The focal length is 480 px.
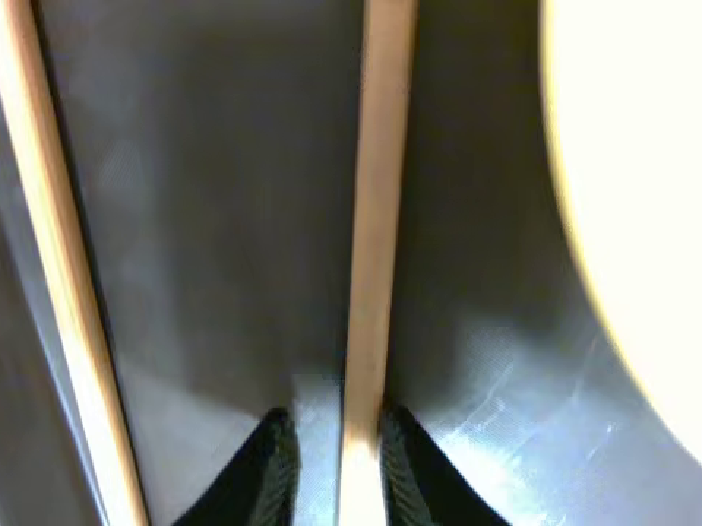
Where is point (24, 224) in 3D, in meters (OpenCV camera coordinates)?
(-0.064, -0.008, 0.089)

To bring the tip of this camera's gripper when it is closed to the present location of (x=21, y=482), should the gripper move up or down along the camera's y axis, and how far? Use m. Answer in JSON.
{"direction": "down", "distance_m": 0.018}

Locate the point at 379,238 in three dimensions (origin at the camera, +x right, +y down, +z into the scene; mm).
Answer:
(5, -4, 85)

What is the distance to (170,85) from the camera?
0.265ft

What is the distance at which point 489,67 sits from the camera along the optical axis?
0.257 ft

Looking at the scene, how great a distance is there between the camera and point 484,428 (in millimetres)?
97

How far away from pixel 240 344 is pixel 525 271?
0.06m

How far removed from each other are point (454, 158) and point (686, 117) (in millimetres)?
36

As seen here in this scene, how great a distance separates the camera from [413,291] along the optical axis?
3.52 inches

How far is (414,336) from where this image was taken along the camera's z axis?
92 mm

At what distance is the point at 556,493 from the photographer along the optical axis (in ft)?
0.33

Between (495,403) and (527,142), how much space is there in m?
0.05

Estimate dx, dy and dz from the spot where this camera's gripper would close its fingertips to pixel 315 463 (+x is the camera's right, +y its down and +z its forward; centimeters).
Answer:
(-0.3, 0.9, 0.6)

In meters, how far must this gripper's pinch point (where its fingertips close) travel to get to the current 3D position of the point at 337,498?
0.02

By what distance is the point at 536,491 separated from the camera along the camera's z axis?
3.96 inches

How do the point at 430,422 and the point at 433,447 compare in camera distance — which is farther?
the point at 430,422

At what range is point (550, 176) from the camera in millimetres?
83

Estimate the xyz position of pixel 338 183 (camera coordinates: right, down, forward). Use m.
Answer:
(-0.002, -0.014, 0.085)

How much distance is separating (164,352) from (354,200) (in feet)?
0.17

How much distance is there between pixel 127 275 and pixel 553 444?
0.302ft

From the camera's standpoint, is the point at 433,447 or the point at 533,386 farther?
the point at 533,386

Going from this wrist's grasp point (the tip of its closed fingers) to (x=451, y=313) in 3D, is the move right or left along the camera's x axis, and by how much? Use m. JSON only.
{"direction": "right", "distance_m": 0.024}

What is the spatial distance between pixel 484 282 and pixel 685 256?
0.03 meters

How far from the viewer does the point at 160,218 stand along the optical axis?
88mm
